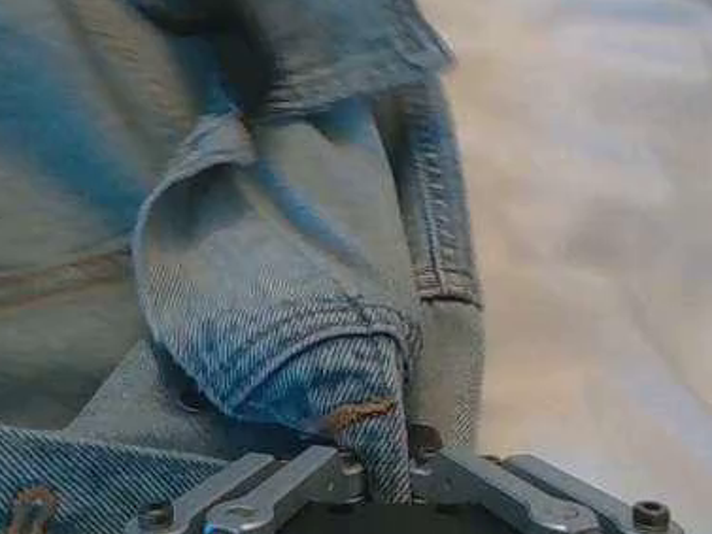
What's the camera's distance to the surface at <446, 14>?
That's 37.5cm.
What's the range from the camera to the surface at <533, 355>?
Somewhere near 26.9cm.
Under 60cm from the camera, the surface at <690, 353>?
Yes.
